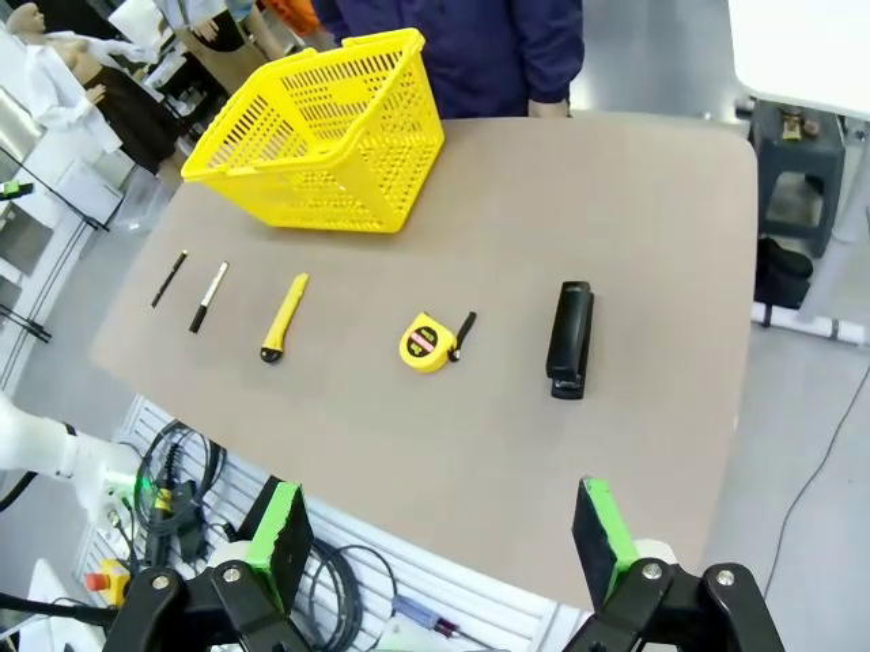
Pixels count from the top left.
How much does the black stapler measure along its longest side? Give it in cm. Format: JSON
Answer:
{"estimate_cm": 10.2}
